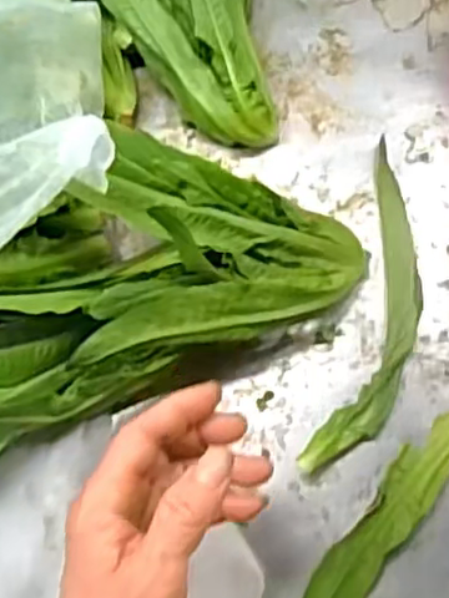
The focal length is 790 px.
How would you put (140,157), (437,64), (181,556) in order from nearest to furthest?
(181,556)
(140,157)
(437,64)

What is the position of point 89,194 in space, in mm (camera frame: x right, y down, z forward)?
(-77, -61, 463)

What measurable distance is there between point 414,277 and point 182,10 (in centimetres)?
24.8

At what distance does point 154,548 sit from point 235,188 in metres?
0.222

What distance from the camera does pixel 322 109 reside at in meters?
0.567

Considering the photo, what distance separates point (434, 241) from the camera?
53.7 centimetres

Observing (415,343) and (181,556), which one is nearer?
(181,556)

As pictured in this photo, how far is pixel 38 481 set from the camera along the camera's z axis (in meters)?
0.531

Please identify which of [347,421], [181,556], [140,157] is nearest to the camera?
[181,556]

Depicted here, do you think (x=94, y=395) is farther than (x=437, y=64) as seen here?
No

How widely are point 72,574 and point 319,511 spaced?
199 millimetres

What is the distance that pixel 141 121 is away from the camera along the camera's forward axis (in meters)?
0.584

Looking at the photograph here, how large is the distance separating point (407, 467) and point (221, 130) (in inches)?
10.13

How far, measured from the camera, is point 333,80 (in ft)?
1.873

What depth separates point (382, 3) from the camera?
1.899ft

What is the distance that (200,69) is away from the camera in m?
0.532

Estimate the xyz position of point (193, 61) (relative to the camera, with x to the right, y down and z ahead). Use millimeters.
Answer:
(-21, -162, 533)

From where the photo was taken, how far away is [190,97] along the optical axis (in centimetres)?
54.0

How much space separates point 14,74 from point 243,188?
0.151m

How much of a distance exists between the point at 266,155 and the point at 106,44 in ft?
0.454

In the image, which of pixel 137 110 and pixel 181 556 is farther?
pixel 137 110

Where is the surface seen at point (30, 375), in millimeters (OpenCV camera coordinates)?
(-112, 44, 487)

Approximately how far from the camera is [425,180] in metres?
0.548
